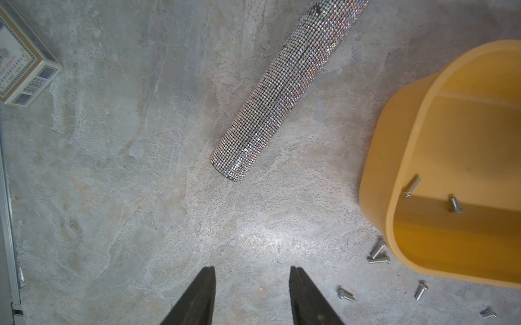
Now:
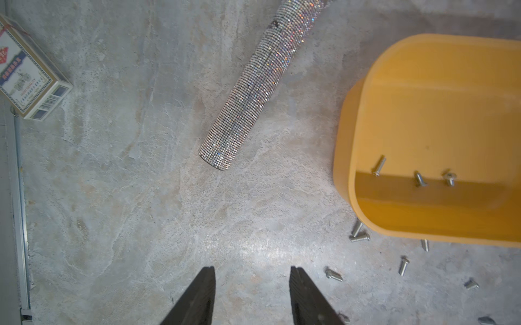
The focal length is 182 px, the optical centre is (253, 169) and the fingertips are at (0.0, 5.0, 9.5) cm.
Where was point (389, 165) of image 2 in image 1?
[422, 186]
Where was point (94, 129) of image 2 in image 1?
[89, 121]
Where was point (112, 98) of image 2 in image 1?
[109, 85]
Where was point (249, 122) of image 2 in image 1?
[273, 129]
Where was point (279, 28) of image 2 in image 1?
[322, 15]
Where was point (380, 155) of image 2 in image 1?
[415, 174]
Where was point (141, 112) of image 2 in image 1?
[144, 104]
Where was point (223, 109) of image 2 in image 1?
[243, 112]
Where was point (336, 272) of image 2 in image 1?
[349, 292]
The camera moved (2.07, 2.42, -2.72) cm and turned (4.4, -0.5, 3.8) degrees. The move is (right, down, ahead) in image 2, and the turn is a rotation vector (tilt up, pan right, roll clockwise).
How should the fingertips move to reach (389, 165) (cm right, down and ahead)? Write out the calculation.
Match in image 1: (422, 186)
Lens distortion: small
With the camera's turn undone = (422, 186) rotated by (-4.4, 0.5, -3.8) degrees = (428, 189)
Parallax in x = 428 − 389 = 39 px
Pixels from centre = 428 − 253 = 175 px
Depth = (focal length × move right − pixels from centre × move ahead) ÷ parallax = (182 × 2.07 − 175 × (-2.72)) ÷ 39 = (376.74 − (-476)) ÷ 39 = 852.74 ÷ 39 = 21.9 cm
Right of the camera = (x − centre x) × depth ÷ focal length = (389 − 253) × 21.9 ÷ 182 = 16.4 cm
Down from the camera = (y − centre y) × depth ÷ focal length = (165 − 169) × 21.9 ÷ 182 = -0.5 cm
Offset = (right, down, depth) − fingertips = (16.4, -0.5, 21.9) − (0.0, 5.0, 9.5) = (16.4, -5.5, 12.4) cm
Is that point where the fingertips would close? no
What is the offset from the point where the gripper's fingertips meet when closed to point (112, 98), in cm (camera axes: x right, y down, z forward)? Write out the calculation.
Match in image 1: (109, 85)
Lens distortion: small
With the camera's turn undone = (109, 85) rotated by (-4.4, 0.5, -3.8) degrees = (111, 111)
Parallax in y = 111 − 98 = 13 px
Pixels from centre = 111 − 169 = -58 px
Depth = (focal length × move down − pixels from centre × move ahead) ÷ parallax = (182 × 2.42 − (-58) × (-2.72)) ÷ 13 = (440.44 − 157.76) ÷ 13 = 282.68 ÷ 13 = 21.7 cm
Right of the camera ≈ -16.8 cm
Down from the camera ≈ -8.0 cm
Offset = (right, down, depth) − fingertips = (-16.8, -8.0, 21.7) − (0.0, 5.0, 9.5) = (-16.8, -13.0, 12.2) cm
Is that point where the fingertips would close? no
